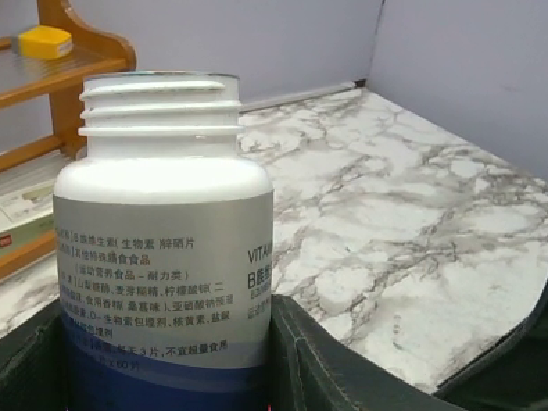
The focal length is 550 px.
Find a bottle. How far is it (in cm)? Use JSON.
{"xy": [163, 215], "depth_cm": 10.4}
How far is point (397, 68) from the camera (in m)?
0.93
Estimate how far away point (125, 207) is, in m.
0.10
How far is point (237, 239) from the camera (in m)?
0.11
